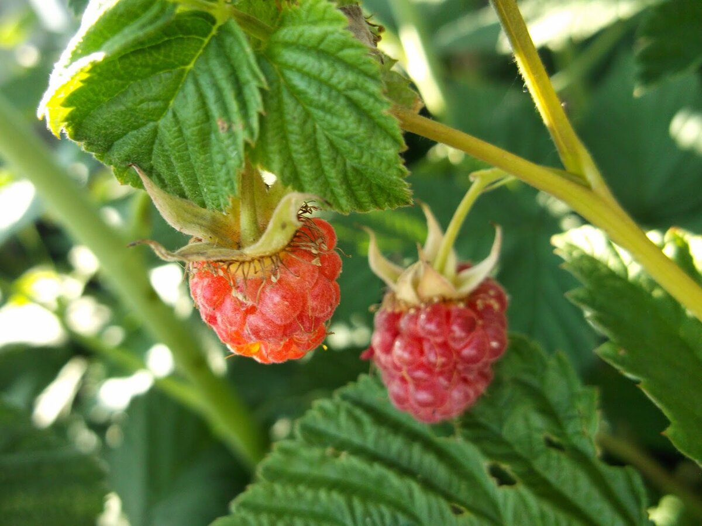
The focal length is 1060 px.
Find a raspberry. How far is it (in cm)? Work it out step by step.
Location: (439, 322)
Edges: (426, 421), (477, 172)
Span in the image = sqrt((477 - 426)**2 + (421 - 172)**2) = 254 px
Real span ~ 3.7 cm
Depth = focal length * real span / span in the image = 1060 * 3.7 / 254 = 15.4 cm
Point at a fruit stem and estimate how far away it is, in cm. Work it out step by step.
Location: (462, 214)
Edges: (435, 269), (488, 168)
Span in the image = sqrt((488 - 435)**2 + (269 - 168)**2) = 114 px
Real span ~ 1.6 cm
Depth = focal length * real span / span in the image = 1060 * 1.6 / 114 = 14.9 cm
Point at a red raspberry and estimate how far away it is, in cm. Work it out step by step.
Location: (272, 296)
Edges: (210, 325), (340, 265)
Span in the image = sqrt((340 - 210)**2 + (325 - 265)**2) = 143 px
Real span ~ 1.8 cm
Depth = focal length * real span / span in the image = 1060 * 1.8 / 143 = 13.3 cm
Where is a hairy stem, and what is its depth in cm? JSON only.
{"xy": [248, 206], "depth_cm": 12.6}
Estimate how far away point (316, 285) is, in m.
0.131
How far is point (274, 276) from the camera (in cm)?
12.9
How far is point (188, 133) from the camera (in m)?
0.123
